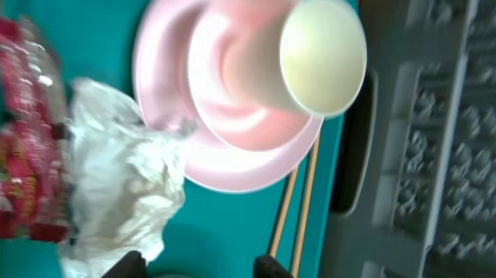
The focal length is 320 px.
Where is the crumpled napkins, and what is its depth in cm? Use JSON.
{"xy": [125, 189], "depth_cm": 20.9}
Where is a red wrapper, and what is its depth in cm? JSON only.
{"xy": [21, 173], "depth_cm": 19.5}
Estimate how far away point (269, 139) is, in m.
0.263
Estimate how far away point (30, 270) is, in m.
0.229
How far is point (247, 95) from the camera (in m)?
0.248
